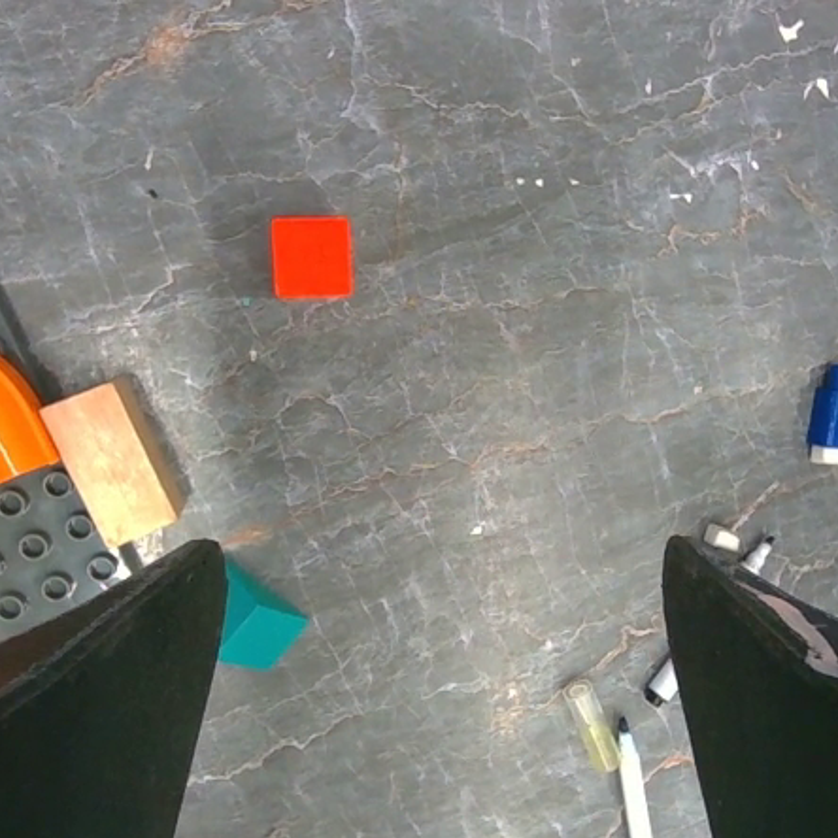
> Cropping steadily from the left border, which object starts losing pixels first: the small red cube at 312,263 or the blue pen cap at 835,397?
the small red cube
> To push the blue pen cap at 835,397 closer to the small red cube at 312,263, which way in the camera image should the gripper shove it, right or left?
left
